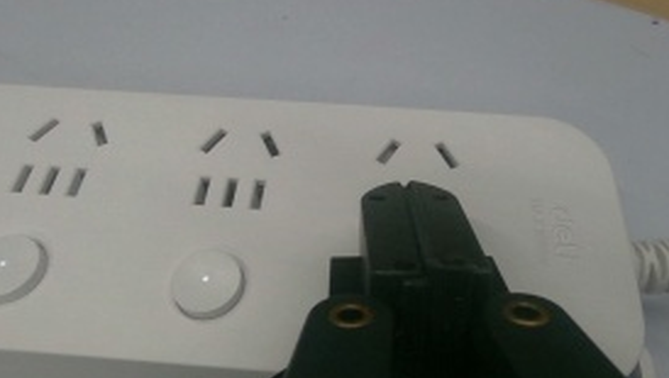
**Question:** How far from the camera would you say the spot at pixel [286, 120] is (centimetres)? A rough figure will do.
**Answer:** 13cm.

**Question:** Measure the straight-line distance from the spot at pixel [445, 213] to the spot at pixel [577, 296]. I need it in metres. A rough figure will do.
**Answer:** 0.04m.

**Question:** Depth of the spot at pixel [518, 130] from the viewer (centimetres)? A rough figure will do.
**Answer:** 13cm.

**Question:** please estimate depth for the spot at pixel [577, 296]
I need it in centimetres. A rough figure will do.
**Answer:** 10cm.

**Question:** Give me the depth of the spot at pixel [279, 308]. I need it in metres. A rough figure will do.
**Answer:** 0.10m.

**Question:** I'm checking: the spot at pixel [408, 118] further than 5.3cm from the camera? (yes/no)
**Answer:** Yes.

